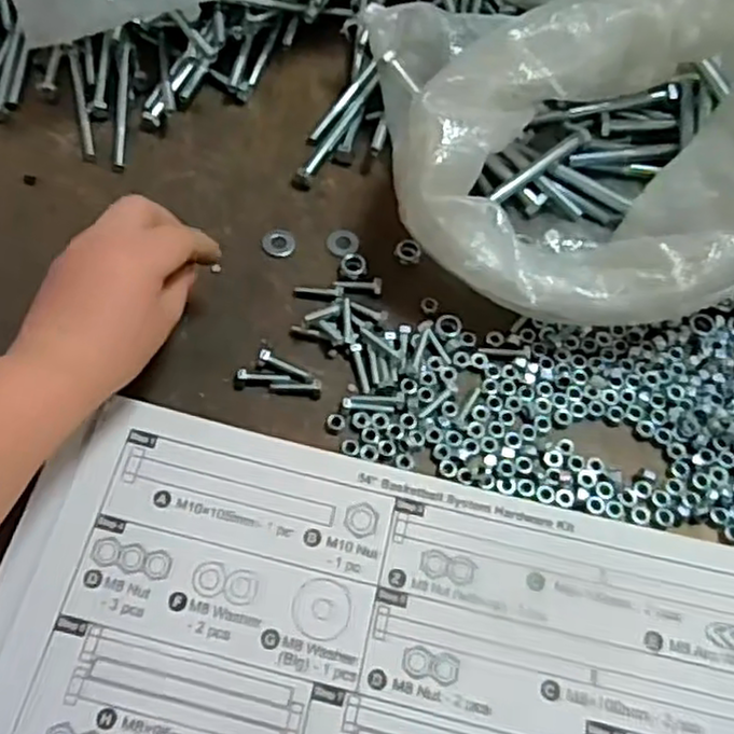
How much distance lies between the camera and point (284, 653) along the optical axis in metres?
0.36

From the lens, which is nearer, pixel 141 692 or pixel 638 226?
pixel 141 692

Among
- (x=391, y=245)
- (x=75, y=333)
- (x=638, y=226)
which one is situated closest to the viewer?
(x=75, y=333)

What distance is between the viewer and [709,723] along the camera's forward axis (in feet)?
1.17

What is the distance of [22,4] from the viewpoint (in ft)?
1.40

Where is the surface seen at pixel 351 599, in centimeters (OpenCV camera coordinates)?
(-0.8, 11.4, 37.5)

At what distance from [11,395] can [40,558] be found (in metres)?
0.09

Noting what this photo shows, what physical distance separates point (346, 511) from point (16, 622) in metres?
0.17

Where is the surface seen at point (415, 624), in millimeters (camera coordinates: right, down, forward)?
(23, 125, 372)

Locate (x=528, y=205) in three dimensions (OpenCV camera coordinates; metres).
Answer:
(0.102, -0.103, 0.489)

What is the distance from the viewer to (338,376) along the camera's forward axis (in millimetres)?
435

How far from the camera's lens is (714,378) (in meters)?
0.44

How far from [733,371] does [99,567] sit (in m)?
0.36

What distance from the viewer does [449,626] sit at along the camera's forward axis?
372 mm

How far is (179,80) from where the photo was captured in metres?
0.51

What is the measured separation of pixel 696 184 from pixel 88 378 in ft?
1.11

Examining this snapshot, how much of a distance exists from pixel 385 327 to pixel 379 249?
57 millimetres

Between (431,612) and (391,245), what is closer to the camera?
(431,612)

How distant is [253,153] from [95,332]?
8.49 inches

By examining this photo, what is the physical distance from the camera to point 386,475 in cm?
40.3

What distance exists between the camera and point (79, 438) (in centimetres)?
39.4

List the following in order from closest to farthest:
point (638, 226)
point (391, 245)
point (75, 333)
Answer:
point (75, 333), point (638, 226), point (391, 245)

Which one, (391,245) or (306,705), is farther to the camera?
(391,245)
